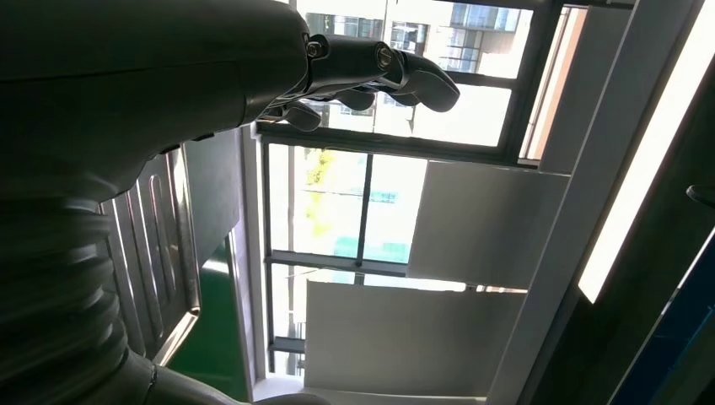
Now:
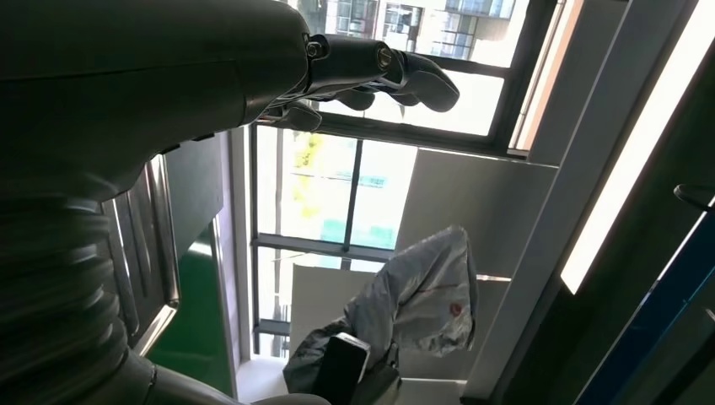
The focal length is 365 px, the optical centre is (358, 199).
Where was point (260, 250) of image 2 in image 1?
[274, 267]
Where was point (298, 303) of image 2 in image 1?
[313, 320]
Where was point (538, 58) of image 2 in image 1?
[545, 68]
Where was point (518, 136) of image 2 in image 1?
[529, 146]
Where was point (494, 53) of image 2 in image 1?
[501, 65]
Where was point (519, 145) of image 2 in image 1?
[530, 155]
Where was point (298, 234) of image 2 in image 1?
[311, 250]
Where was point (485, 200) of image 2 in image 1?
[497, 210]
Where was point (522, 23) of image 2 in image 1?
[527, 34]
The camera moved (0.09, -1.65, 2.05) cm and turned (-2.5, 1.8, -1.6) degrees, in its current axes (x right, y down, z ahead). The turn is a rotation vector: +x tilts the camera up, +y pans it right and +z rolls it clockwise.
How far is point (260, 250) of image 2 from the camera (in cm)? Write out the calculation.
In image 1: (274, 267)
Lens distortion: small
Corrected for the turn = (274, 267) rotated by (2.5, -1.8, 1.6) degrees = (261, 249)
Shift in x = 261 - 260 = 1 px, too small to triangulate
Depth: about 369.1 cm
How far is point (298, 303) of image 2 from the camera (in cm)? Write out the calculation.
In image 1: (313, 320)
Lens distortion: small
Corrected for the turn = (313, 320) rotated by (2.5, -1.8, 1.6) degrees = (299, 302)
Shift in x = 299 - 298 = 1 px, too small to triangulate
Depth: about 353.8 cm
